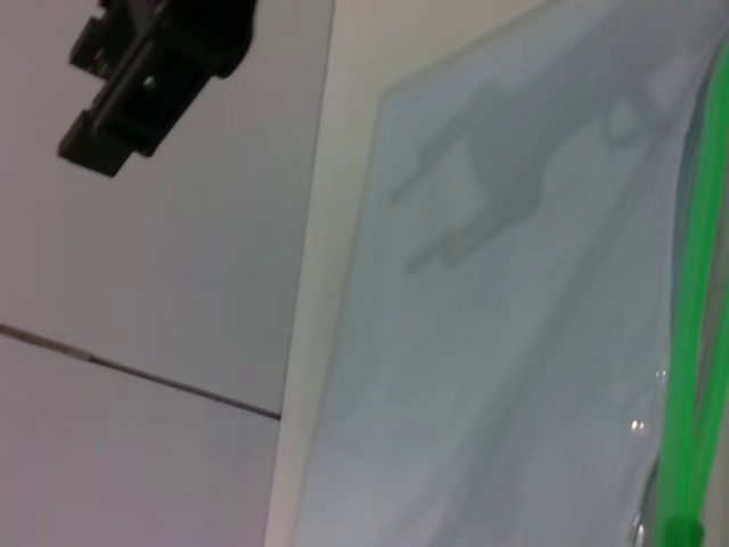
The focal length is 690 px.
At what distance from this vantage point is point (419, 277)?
1.213 ft

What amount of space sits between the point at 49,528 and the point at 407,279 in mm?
211

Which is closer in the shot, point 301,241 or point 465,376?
point 465,376

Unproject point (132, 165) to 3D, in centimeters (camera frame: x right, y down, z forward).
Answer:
(-12.3, -6.1, 38.2)

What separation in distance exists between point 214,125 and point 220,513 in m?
0.226

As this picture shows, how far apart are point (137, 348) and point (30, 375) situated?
5.5 centimetres

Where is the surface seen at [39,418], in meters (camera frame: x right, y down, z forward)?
(-0.149, 0.067, 0.328)

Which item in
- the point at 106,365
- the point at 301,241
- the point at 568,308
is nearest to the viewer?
the point at 568,308

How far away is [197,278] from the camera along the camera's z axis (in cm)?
39.9

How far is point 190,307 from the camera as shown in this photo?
0.393 metres

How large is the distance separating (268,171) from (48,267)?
0.154m

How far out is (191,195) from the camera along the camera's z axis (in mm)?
405

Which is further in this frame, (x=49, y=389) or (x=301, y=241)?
(x=301, y=241)

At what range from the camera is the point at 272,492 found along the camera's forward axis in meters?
0.410

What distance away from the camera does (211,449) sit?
0.387 m

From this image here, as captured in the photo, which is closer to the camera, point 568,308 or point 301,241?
point 568,308

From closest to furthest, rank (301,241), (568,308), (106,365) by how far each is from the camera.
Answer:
(568,308), (106,365), (301,241)

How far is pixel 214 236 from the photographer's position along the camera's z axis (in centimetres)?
41.1

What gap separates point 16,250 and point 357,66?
249mm

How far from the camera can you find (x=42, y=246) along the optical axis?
0.342 metres

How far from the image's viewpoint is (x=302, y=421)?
41.1 cm

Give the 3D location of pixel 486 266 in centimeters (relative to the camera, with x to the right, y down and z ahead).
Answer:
(6.2, -0.5, 33.3)

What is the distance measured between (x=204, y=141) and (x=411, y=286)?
0.154 meters
